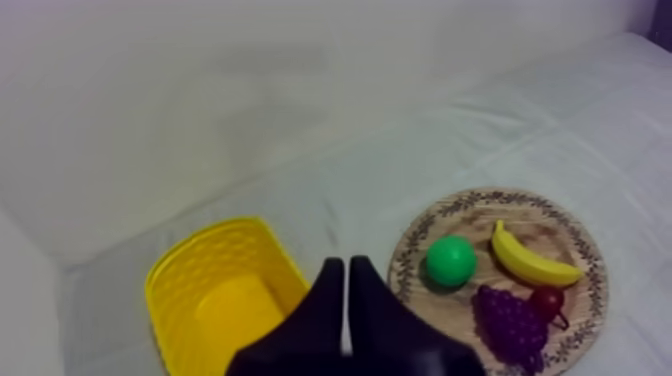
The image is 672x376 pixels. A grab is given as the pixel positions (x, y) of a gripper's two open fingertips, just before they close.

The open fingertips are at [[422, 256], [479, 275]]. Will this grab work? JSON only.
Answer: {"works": true}

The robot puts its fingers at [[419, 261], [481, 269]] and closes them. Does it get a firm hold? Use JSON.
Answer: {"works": true}

